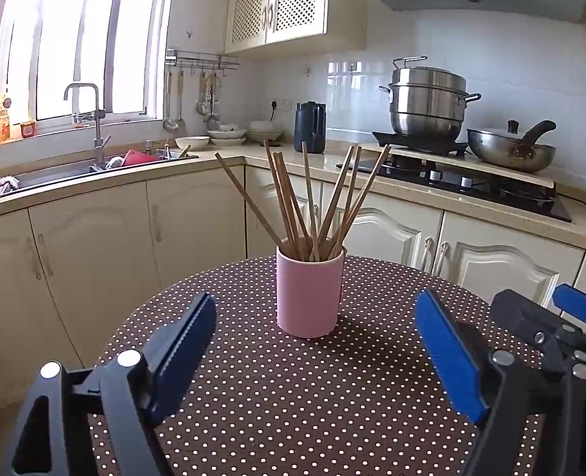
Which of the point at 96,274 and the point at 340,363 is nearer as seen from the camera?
the point at 340,363

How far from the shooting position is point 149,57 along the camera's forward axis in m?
1.30

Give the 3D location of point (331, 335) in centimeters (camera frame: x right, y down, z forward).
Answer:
(4.9, 12.8, 38.5)

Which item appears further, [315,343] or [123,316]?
[123,316]

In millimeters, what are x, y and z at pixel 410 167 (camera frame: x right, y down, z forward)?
(408, -243, 985)

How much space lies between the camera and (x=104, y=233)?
0.87 m

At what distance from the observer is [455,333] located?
0.275 feet

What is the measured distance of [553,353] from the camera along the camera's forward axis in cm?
8.5

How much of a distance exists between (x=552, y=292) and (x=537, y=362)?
433 mm

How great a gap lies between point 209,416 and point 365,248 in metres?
0.77

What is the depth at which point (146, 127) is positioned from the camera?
1370mm

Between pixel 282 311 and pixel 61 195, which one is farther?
pixel 61 195

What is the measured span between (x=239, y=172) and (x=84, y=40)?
3.674 feet

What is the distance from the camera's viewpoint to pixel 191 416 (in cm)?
25.7

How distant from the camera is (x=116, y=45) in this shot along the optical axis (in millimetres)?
1156

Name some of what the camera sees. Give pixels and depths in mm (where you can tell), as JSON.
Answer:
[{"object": "L-shaped counter", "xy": [213, 164]}, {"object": "sink", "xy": [65, 174]}, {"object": "dark kettle", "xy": [311, 127], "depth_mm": 1276}, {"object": "wok", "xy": [510, 149], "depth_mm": 672}, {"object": "pink cup", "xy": [310, 310], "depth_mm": 363}, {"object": "steel steamer pot", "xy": [428, 105], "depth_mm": 849}]

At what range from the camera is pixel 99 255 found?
2.854 ft

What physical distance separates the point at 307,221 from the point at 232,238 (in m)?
0.38
